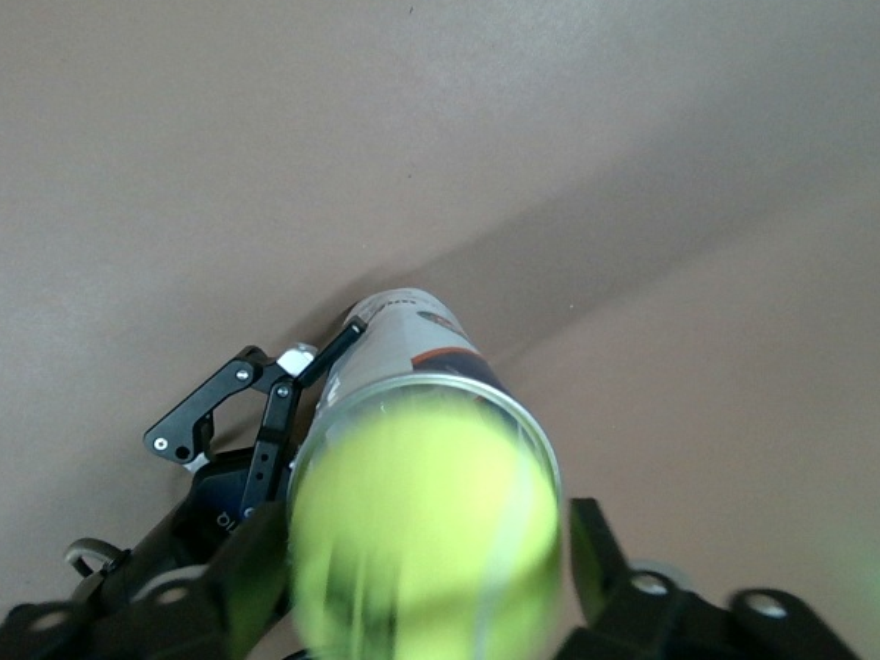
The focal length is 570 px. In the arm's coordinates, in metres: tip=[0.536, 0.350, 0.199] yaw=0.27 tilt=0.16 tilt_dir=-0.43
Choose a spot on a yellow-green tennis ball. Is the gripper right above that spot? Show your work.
Yellow-green tennis ball: pixel (425, 541)
Going straight down, the gripper lands at: (428, 516)
Offset right in the picture ≈ -0.002 m
Offset up in the picture ≈ 0.015 m (measured in the arm's xy plane; from this camera angle, the point appears below the landing spot)
Picture right, in the arm's axes = (cos(yaw), sin(yaw)) = (cos(0.27), sin(0.27)) = (0.964, 0.267)
Picture up, in the arm's axes = (-sin(yaw), cos(yaw)) = (-0.267, 0.964)
Move = offset right × picture right + offset up × picture up = -0.002 × (0.964, 0.267) + 0.015 × (-0.267, 0.964) = (-0.006, 0.014) m
Goal = tip + move = (0.536, 0.350) + (-0.006, 0.014) = (0.530, 0.364) m
Distance to move = √((-0.006)² + 0.014²) = 0.015 m
Lined up (within 0.02 m)? 0.015 < 0.02, so yes
